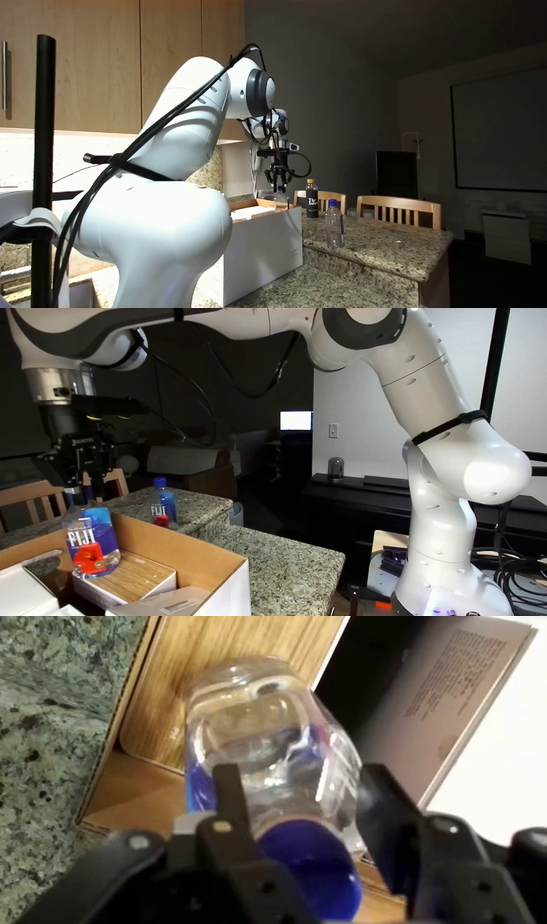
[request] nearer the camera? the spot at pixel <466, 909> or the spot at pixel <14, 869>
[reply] the spot at pixel <466, 909>
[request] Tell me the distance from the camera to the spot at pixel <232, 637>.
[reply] 306 mm
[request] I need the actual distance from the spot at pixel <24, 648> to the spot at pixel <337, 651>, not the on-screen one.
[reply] 260 mm
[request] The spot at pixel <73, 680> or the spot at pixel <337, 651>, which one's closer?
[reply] the spot at pixel <337, 651>
